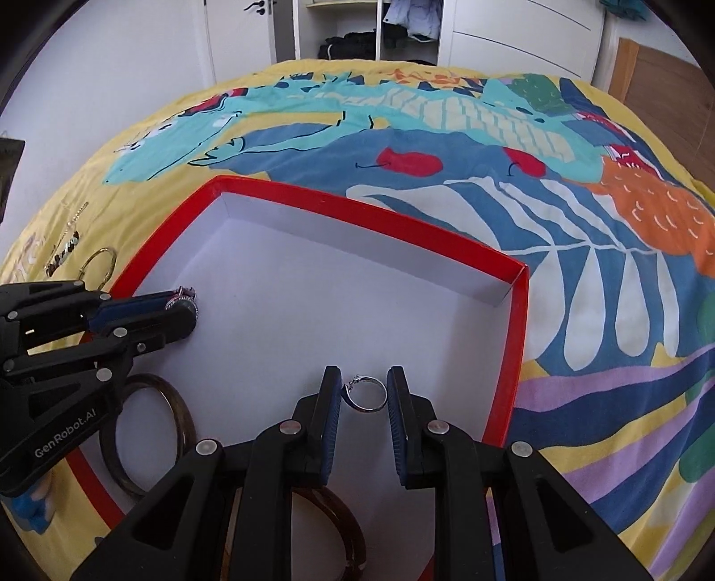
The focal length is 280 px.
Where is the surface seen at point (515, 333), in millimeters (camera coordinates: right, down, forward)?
(63, 12, 102)

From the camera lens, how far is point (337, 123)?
0.931 feet

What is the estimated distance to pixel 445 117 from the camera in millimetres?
305

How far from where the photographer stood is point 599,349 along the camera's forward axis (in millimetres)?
121

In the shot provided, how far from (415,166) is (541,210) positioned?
120mm

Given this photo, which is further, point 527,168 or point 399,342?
point 527,168

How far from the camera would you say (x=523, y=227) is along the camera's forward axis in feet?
0.575

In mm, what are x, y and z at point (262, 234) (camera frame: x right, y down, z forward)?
(-69, -48, 174)

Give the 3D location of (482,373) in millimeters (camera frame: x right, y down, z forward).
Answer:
(56, 32, 119)

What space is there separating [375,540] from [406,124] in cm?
38.2

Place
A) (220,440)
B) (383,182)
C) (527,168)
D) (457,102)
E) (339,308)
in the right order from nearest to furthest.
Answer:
1. (220,440)
2. (339,308)
3. (383,182)
4. (527,168)
5. (457,102)

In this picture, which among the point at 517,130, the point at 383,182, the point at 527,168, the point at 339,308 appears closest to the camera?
the point at 339,308

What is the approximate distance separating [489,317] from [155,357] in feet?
0.627

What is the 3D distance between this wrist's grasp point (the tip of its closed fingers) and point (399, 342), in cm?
2.5

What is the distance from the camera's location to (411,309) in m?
0.143

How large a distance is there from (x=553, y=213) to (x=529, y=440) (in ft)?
0.632

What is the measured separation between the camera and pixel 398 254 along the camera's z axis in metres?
0.149

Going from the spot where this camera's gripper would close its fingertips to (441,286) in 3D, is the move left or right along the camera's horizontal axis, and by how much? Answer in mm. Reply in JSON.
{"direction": "right", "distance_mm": 42}

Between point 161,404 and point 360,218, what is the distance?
0.494ft

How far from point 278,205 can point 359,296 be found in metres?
0.077

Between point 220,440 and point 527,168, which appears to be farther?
point 527,168

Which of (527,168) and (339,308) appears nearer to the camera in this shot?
(339,308)

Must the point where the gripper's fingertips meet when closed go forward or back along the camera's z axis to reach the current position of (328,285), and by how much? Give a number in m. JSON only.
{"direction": "forward", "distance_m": 0.023}

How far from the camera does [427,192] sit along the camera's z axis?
0.173 metres

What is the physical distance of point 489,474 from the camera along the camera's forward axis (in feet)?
0.200

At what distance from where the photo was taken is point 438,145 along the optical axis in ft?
0.823

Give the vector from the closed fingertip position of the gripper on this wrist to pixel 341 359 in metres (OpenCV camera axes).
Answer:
(-0.012, -0.011, 0.001)
